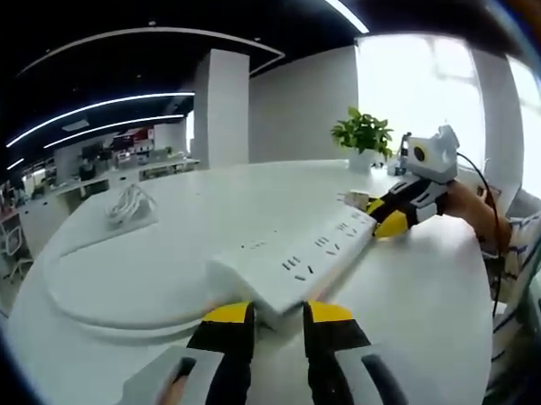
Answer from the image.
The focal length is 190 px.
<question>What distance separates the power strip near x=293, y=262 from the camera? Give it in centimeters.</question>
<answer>about 12.6 centimeters</answer>
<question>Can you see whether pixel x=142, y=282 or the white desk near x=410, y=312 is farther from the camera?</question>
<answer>pixel x=142, y=282</answer>
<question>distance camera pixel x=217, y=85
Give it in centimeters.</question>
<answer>about 239.6 centimeters</answer>
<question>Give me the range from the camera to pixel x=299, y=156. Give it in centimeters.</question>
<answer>about 293.6 centimeters</answer>
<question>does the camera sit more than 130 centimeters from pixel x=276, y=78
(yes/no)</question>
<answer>yes</answer>
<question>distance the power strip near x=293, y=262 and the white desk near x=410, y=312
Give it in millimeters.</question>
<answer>about 99 millimeters</answer>
